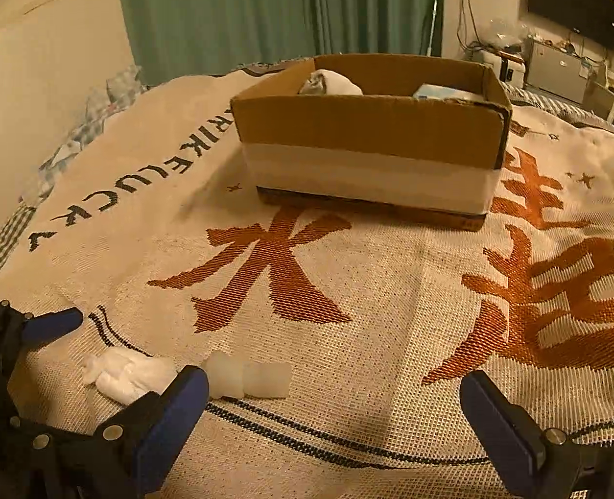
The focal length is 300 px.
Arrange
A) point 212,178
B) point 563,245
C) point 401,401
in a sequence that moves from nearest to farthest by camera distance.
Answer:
point 401,401 < point 563,245 < point 212,178

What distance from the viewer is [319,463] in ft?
0.429

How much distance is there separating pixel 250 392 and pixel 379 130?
0.188m

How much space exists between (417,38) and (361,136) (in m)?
2.164

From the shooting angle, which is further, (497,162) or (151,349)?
(151,349)

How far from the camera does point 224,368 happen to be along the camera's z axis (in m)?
0.161

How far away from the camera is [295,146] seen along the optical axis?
0.231m

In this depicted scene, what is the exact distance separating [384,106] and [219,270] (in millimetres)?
182

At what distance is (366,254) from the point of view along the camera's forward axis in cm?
22.5

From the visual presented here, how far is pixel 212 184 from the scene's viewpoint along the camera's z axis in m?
0.352

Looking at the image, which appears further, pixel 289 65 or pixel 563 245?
pixel 289 65

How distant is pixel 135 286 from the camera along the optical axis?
24.1 centimetres

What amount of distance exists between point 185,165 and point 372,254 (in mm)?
328

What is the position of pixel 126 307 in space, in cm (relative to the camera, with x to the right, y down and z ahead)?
(-15.7, 4.5, 22.4)

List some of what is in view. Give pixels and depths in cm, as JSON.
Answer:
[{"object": "cotton wad", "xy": [128, 375], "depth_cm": 15.9}]

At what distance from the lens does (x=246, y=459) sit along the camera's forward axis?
14.0 cm

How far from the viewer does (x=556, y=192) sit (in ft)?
0.875

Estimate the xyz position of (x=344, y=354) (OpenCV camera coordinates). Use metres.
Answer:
(0.022, 0.063, 0.173)
